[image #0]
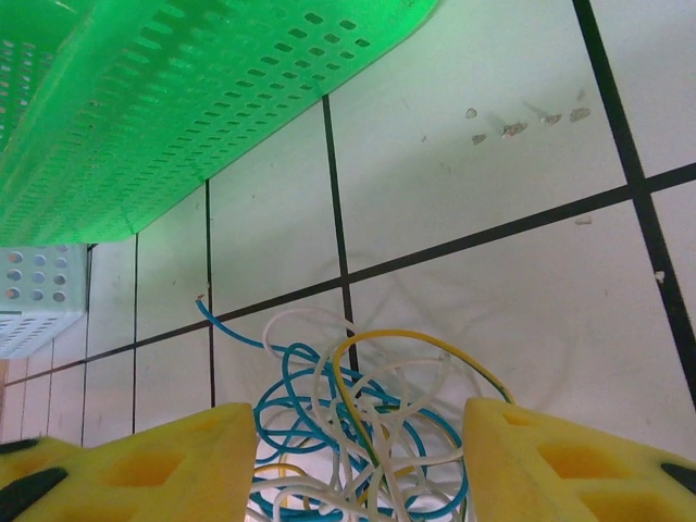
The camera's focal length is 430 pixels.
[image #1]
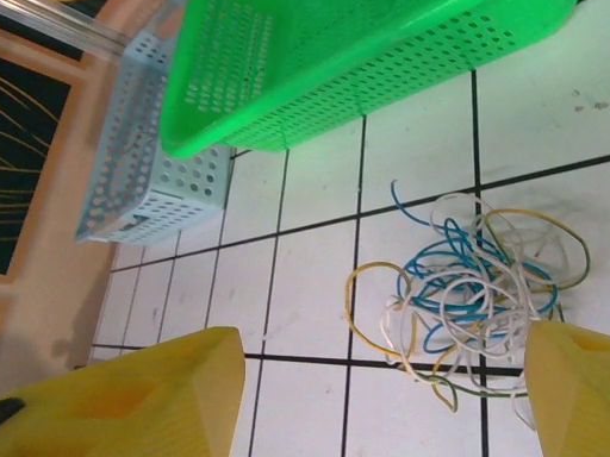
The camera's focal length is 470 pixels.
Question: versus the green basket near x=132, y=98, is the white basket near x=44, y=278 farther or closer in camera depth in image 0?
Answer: farther

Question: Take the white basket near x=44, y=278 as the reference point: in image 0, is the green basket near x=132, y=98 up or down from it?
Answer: up

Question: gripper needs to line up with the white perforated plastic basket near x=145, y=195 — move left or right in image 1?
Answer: left

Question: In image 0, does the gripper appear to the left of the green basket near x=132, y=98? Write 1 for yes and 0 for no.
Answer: 0

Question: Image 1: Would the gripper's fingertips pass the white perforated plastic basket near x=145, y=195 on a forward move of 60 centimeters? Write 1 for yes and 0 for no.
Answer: 1

